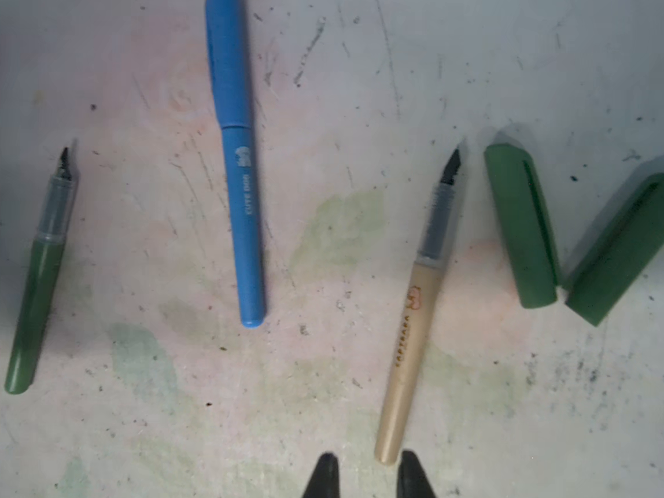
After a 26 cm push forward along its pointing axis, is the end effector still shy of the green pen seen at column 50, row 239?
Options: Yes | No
No
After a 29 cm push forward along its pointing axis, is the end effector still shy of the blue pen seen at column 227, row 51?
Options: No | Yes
No
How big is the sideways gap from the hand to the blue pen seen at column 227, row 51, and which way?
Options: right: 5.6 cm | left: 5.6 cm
left: 5.6 cm
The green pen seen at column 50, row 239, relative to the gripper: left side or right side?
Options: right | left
left
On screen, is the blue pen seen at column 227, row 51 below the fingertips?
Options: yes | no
no
